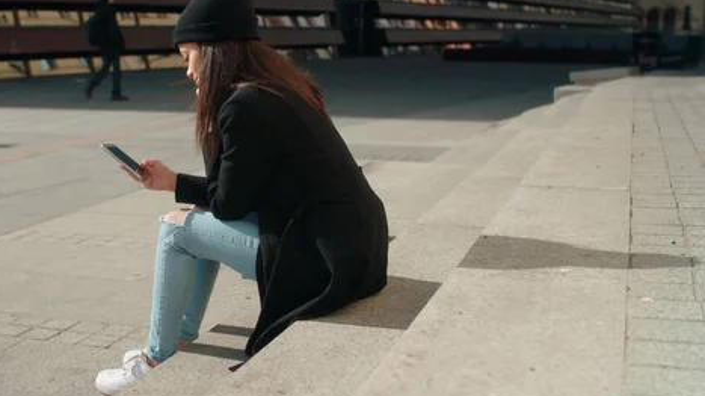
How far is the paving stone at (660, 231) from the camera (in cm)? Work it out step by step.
Opposite edges: (631, 230), (683, 232)
Actual size ~ 23.1 cm
Size in pixels = sqrt((683 - 631)**2 + (232 - 230)**2) = 52 px
Focal length ~ 880 px
Depth = focal length * actual size / size in pixels = 880 * 23.1 / 52 = 390.9 cm
